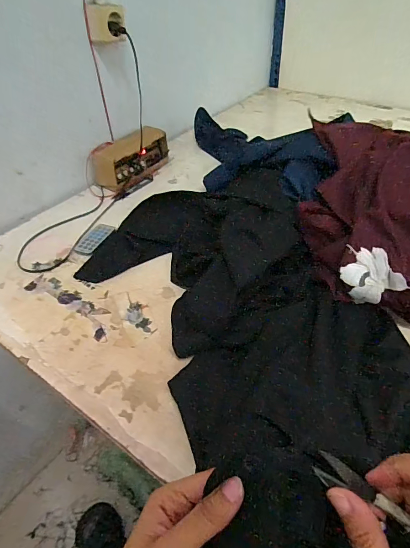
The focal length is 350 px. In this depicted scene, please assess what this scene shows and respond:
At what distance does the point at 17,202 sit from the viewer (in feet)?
2.241

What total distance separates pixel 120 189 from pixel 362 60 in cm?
84.7

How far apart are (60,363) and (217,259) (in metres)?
0.273

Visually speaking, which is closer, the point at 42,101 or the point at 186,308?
the point at 186,308

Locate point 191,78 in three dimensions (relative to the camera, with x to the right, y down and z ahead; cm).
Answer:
(-3.8, -53.4, 95.7)

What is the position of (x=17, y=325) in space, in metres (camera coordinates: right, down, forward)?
(-0.281, 0.077, 0.523)

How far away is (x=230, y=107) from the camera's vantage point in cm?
112.6

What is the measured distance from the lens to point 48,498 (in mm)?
1060

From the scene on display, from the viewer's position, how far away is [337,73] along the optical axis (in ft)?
3.609

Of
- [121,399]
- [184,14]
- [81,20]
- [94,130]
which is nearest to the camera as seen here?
[121,399]

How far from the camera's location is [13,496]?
3.270 ft

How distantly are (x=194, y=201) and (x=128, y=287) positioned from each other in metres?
0.214

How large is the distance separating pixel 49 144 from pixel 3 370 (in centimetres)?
59.5

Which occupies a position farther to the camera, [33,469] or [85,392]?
[33,469]

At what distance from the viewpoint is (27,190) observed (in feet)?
2.254

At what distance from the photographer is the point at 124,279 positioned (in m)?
0.585

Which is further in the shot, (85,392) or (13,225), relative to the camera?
(13,225)

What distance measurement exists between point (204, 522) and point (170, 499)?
0.108 feet

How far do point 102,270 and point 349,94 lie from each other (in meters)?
1.007

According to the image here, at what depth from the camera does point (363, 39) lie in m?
1.018

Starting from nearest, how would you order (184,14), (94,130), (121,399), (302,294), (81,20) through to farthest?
(121,399) → (302,294) → (81,20) → (94,130) → (184,14)

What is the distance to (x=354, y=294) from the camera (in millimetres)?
485

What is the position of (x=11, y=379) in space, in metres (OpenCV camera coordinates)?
(-0.520, 0.284, 0.939)
